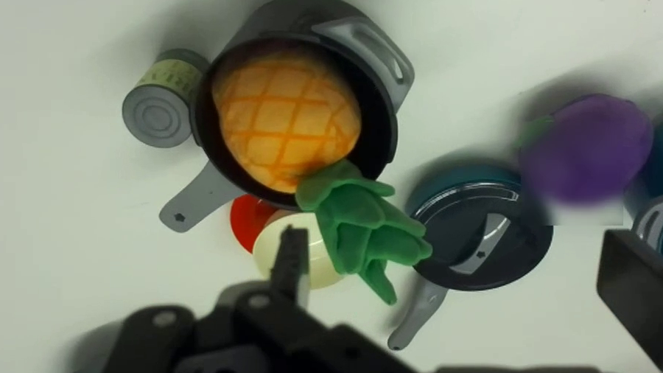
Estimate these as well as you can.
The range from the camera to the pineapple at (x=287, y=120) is 285 mm.
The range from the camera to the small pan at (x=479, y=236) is 399 mm.
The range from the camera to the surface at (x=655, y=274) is 129 mm.
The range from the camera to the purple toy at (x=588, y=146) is 335 mm.
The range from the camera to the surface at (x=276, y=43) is 298 mm.
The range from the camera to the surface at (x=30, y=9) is 358 mm.
